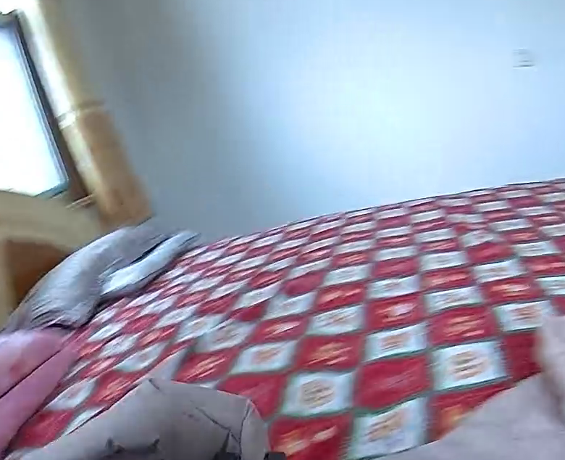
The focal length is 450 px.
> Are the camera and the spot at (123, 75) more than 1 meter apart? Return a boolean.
true
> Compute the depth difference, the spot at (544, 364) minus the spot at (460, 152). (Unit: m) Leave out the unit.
-1.72
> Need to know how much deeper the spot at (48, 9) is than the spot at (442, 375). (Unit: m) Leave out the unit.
1.15
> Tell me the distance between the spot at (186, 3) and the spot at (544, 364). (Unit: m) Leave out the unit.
2.34
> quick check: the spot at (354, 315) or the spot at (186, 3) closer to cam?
spot at (354, 315)
